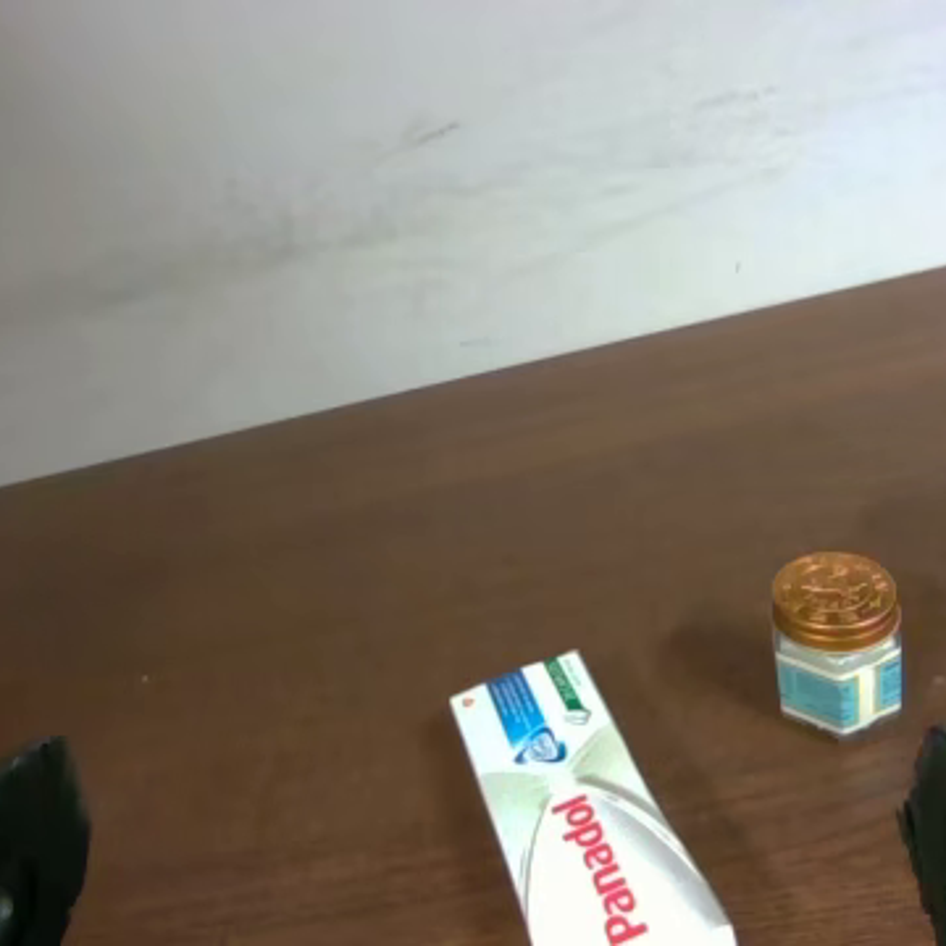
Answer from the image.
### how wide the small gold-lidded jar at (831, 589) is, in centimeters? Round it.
4 centimeters

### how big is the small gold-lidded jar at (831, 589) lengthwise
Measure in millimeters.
61 millimeters

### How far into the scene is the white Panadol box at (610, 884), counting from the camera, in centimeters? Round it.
23 centimeters

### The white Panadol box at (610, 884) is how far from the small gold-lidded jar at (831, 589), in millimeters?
116 millimeters

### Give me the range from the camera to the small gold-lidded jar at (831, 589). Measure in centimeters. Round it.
28 centimeters

